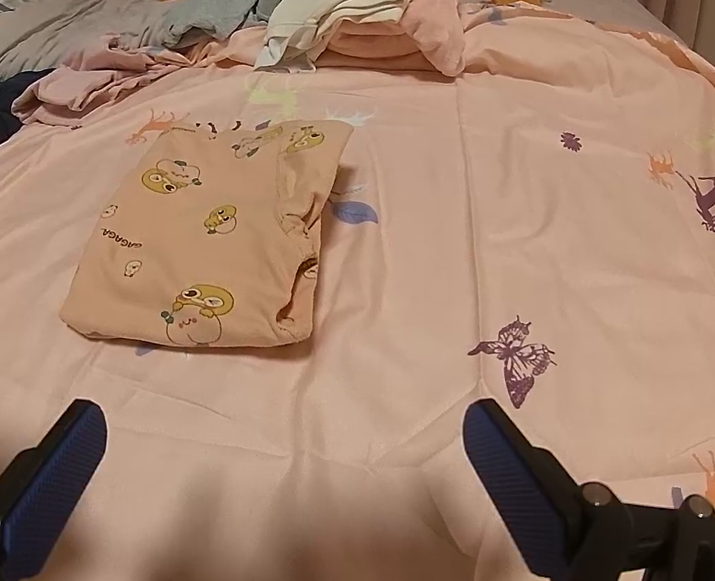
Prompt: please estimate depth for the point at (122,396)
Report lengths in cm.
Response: Around 21.6 centimeters

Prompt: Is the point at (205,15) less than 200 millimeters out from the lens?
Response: No

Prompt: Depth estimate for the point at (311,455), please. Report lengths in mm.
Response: Around 201 millimeters

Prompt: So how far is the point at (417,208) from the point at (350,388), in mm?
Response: Around 161 millimeters

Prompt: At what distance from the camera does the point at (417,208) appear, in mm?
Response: Around 327 millimeters

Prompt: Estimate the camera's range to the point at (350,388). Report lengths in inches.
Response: Around 9.0 inches

